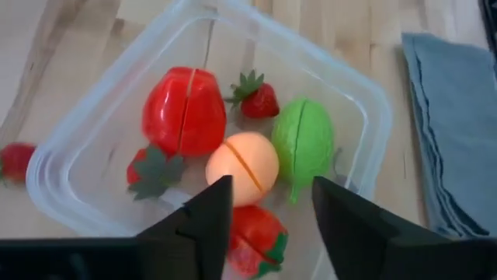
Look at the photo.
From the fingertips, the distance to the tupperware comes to 0.19 metres.
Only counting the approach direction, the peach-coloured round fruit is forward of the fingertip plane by 0.05 metres.
